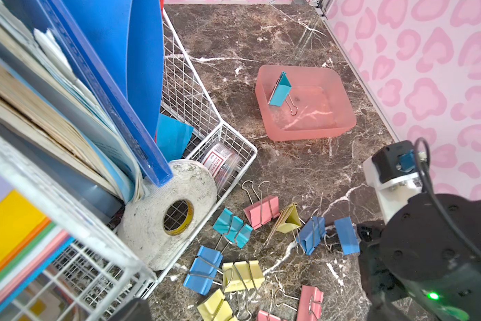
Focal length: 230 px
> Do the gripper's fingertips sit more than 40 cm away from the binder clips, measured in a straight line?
no
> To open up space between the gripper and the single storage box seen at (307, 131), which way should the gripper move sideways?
left
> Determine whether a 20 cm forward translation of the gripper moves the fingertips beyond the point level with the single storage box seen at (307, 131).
no
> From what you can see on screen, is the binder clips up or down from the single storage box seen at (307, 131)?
down
